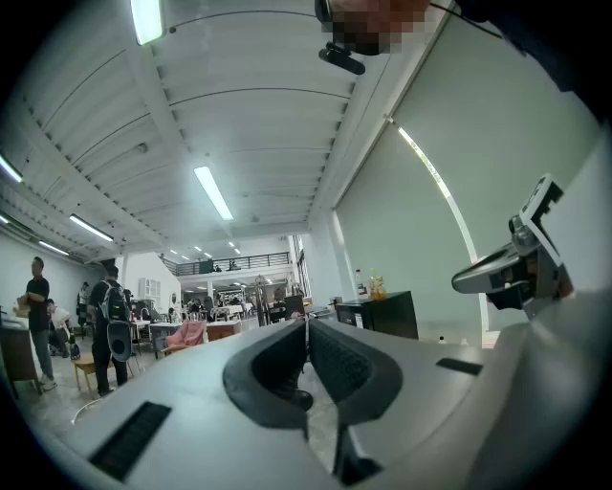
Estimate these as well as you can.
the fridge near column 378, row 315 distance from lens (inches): 28.2
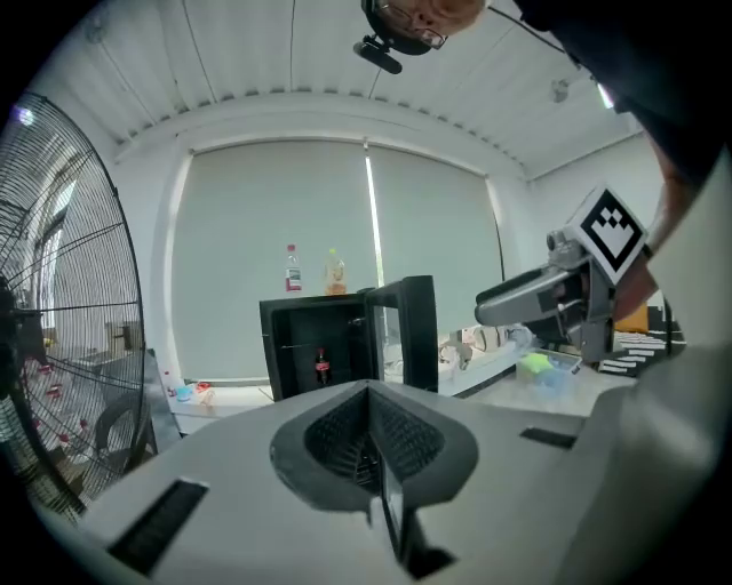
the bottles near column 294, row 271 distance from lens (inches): 26.3
